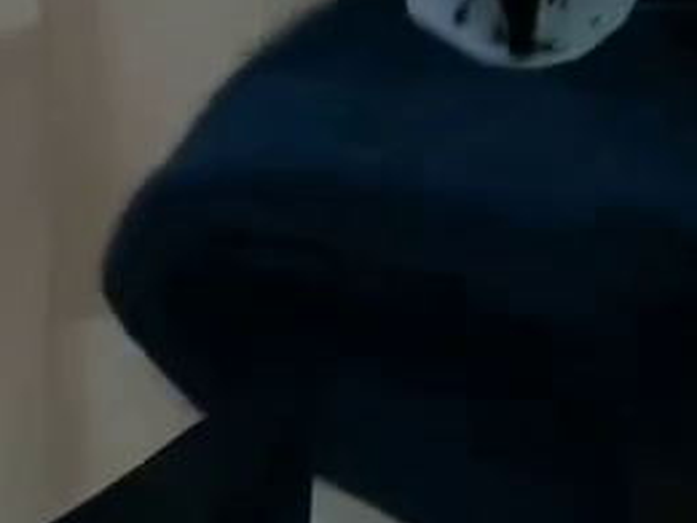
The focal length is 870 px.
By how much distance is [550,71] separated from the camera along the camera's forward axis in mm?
178

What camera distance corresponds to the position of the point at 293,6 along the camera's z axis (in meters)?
0.206

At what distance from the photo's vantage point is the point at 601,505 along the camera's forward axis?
5.78 inches

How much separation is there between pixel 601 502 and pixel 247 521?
3.64 inches

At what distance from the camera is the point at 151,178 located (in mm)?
185

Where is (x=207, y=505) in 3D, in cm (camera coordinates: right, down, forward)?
(-1.1, 1.9, 6.9)

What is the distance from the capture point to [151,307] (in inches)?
6.76

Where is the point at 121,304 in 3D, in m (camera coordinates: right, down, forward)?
(-0.044, 0.008, 0.174)

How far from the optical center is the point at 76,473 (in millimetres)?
161

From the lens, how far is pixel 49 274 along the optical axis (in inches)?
7.03

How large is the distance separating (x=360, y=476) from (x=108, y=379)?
52 millimetres

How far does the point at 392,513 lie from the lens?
154mm

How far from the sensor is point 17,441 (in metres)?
0.164

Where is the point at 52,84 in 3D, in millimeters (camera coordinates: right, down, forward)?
(-67, -40, 200)
